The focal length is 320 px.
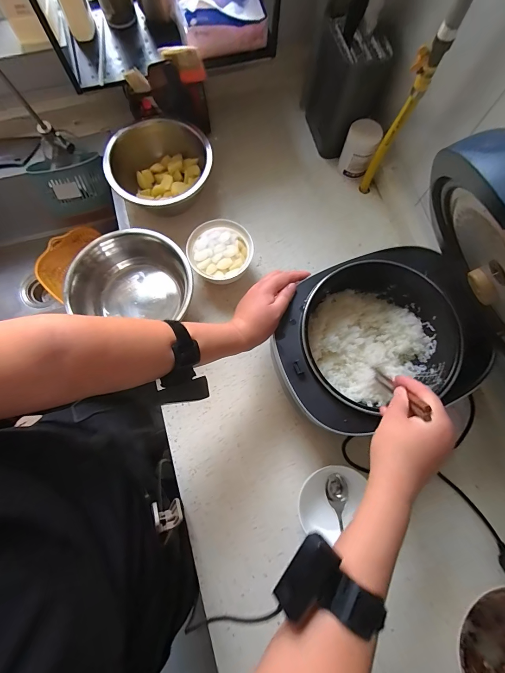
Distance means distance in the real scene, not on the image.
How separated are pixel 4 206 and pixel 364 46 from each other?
869 millimetres

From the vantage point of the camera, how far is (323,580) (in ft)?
0.96

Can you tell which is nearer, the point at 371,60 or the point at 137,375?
the point at 137,375

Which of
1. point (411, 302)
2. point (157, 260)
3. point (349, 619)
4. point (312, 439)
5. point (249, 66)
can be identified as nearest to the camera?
point (349, 619)

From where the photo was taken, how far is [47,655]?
18.0cm

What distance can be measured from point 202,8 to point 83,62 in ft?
0.86

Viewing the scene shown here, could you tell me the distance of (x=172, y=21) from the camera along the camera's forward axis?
0.63 m

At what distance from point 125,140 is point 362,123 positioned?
0.50m

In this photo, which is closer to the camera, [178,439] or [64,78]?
[178,439]

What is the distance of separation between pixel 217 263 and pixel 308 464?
0.42 meters

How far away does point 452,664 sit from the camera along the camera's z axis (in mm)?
499

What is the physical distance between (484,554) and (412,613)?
0.16 m

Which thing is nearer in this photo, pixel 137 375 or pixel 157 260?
pixel 137 375

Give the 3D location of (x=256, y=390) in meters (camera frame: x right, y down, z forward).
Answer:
(0.009, 0.105, 0.627)

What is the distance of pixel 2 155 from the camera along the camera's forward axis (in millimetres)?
735

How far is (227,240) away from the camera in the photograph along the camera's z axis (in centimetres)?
64.5

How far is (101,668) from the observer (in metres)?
0.21

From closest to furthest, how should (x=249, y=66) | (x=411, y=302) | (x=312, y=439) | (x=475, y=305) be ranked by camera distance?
(x=475, y=305) < (x=411, y=302) < (x=312, y=439) < (x=249, y=66)

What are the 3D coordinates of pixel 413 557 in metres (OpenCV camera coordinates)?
(0.289, 0.397, 0.577)

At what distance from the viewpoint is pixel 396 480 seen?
33.0 centimetres

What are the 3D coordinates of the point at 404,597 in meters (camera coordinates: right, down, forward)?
(0.262, 0.452, 0.555)

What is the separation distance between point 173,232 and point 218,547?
25.00 inches

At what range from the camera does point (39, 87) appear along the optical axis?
27.58 inches
